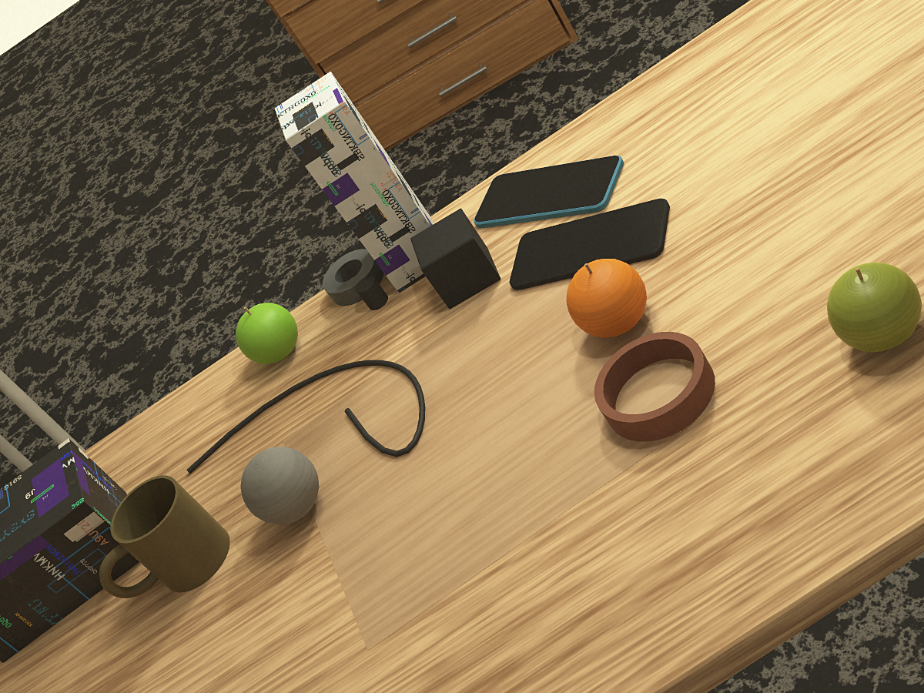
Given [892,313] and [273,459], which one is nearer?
[892,313]

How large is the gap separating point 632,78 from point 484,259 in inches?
71.49

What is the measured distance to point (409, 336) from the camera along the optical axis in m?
1.272

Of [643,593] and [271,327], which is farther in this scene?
[271,327]

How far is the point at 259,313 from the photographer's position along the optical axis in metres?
1.322

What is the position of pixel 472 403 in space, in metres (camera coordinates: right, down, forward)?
(0.009, 0.049, 1.161)

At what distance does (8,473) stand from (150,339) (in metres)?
0.447

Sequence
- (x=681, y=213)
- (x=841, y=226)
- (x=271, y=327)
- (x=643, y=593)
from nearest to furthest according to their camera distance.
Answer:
(x=643, y=593) → (x=841, y=226) → (x=681, y=213) → (x=271, y=327)

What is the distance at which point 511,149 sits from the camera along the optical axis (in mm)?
2995

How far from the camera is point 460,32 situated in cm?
310.5

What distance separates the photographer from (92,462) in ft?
4.229

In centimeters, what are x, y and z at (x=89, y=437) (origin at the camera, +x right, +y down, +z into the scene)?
(-84.3, 20.7, 304.6)

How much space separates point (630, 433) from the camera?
1.030 metres

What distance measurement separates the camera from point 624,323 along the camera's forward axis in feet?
3.595

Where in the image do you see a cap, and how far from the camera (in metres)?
(371, 292), 1.315 metres

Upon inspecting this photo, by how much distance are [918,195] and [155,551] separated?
0.692 m

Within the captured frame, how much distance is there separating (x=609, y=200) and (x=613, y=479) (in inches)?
13.29

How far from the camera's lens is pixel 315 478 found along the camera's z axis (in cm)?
115.0
